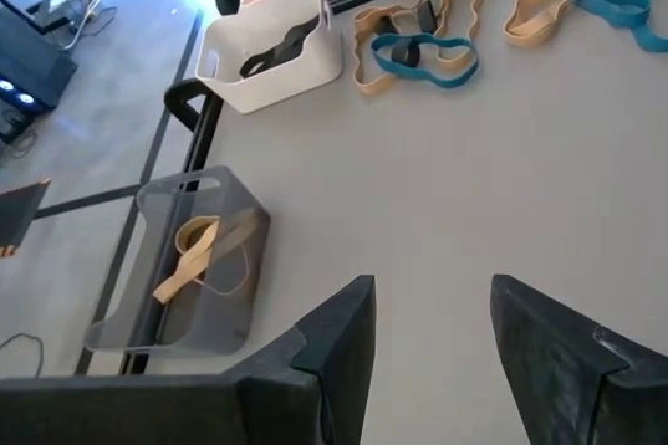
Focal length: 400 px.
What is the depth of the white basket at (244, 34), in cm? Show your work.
True span ≈ 20.4 cm
Edge pixels: (196, 77), (331, 25)
Span in pixels = √((331 - 196)² + (77 - 25)²) = 145 px
Depth = focal length × true span / span in pixels = 400 × 20.4 / 145 = 56.3 cm
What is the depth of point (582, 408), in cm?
6.3
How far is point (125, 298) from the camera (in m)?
0.437
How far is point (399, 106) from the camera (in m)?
0.503
